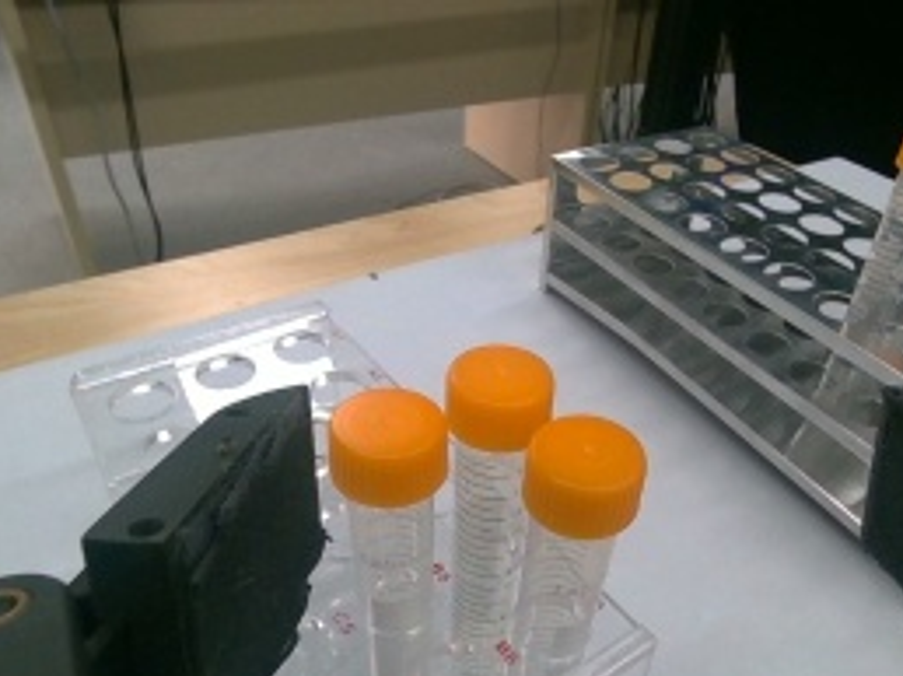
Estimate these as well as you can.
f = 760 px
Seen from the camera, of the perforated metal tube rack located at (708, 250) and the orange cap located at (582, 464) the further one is the perforated metal tube rack.
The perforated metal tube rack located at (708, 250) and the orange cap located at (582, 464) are 0.193m apart.
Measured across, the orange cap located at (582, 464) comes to 0.019m.
